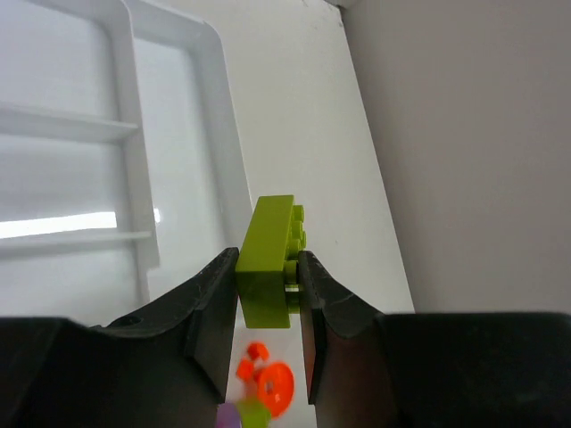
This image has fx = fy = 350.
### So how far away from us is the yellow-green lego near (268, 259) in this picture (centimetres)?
13.7

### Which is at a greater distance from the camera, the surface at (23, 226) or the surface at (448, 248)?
surface at (448, 248)

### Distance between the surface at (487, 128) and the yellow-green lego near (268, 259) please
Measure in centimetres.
52.3

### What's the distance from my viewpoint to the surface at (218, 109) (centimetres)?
32.3

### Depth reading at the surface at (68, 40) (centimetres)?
25.5

